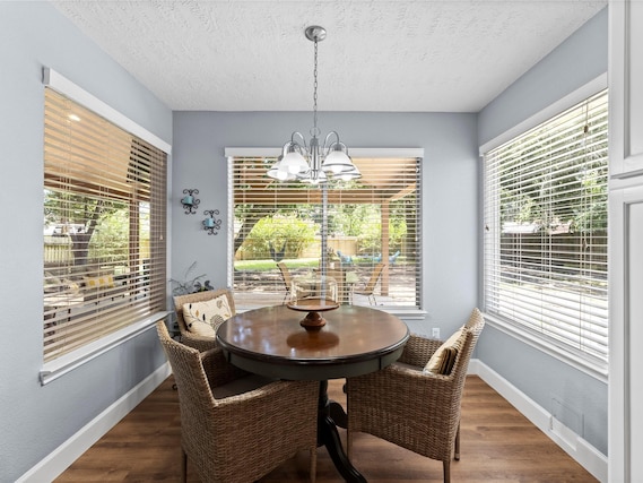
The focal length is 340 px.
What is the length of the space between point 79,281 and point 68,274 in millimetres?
115

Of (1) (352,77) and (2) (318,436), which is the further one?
(1) (352,77)

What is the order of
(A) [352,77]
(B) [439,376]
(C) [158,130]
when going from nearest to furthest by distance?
1. (B) [439,376]
2. (A) [352,77]
3. (C) [158,130]

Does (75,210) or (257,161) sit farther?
(257,161)

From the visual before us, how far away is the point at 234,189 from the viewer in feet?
11.3

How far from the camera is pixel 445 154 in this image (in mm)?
3363

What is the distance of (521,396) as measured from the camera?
2.57 metres

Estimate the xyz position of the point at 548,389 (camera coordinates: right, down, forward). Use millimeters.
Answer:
(1545, 1007, 2300)

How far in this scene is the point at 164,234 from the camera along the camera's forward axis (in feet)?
10.7

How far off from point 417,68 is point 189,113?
7.22 ft

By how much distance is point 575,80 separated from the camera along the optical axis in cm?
205

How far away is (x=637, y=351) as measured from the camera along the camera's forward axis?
2.60 feet

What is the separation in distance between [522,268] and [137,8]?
310 cm

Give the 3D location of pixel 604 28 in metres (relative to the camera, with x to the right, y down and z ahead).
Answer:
(1.53, -1.15, 1.83)

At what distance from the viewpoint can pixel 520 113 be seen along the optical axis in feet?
8.64

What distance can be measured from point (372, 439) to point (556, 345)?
4.47 ft

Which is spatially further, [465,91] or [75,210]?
[465,91]

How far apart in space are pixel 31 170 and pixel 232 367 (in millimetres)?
1507

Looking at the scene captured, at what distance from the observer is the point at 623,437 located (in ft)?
2.71

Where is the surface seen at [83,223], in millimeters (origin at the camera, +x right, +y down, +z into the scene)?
(-1530, -116, 2208)

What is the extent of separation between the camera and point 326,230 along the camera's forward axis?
3431 millimetres

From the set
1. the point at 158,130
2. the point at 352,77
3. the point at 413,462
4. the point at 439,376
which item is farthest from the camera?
the point at 158,130

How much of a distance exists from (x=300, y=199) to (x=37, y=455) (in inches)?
102
